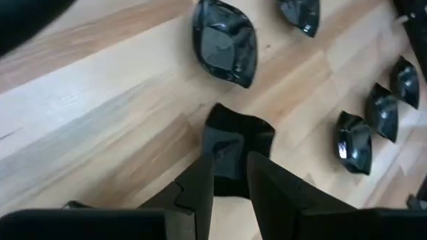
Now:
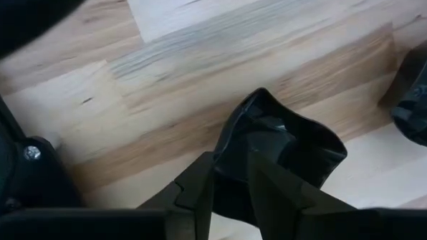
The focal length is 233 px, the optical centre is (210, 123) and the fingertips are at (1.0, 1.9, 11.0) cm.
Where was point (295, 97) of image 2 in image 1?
[125, 188]
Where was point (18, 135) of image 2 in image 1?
out of view
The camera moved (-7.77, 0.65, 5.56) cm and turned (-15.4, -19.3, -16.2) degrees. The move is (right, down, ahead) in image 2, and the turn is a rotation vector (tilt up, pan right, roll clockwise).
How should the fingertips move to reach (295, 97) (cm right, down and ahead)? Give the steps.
In image 1: (125, 188)
Lens distortion: small
With the camera's turn undone = (125, 188) rotated by (15.4, 19.3, 16.2) degrees = (203, 109)
Disparity in x = 203 - 295 = -92 px
Pixels from centre = 203 - 210 = -7 px
Depth = (focal length · move right - pixels from centre · move ahead) / disparity = (233 · (-7.77) - (-7) · 5.56) / (-92) = (-1810.41 - (-38.92)) / (-92) = -1771.49 / (-92) = 19.3 cm
Right of the camera = (x - centre x) · depth / focal length = (295 - 210) · 19.3 / 233 = 7.0 cm
Down from the camera = (y - centre y) · depth / focal length = (97 - 123) · 19.3 / 233 = -2.2 cm
Offset = (right, down, depth) - fingertips = (7.0, -2.2, 19.3) - (1.0, 1.9, 11.0) = (6.0, -4.1, 8.3) cm
Is that point where the fingertips would close? no
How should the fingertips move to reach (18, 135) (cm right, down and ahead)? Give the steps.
In image 1: out of view, so can't triangulate
Depth ≈ 15.7 cm
Right of the camera ≈ -13.1 cm
Down from the camera ≈ 0.8 cm
Offset = (right, down, depth) - fingertips = (-13.1, 0.8, 15.7) - (1.0, 1.9, 11.0) = (-14.1, -1.1, 4.7) cm
Is that point where the fingertips would close? no
